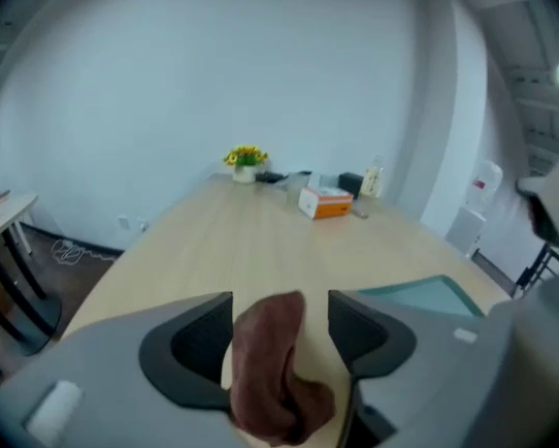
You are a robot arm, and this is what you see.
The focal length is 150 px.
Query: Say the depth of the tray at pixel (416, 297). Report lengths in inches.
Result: about 9.0 in
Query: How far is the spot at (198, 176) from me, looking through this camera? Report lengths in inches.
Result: about 32.1 in
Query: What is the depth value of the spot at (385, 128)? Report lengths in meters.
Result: about 0.765 m
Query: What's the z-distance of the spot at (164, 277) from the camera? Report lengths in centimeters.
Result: about 21.5 cm
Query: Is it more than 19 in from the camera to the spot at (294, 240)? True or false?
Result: false
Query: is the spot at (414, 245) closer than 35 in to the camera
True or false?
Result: true
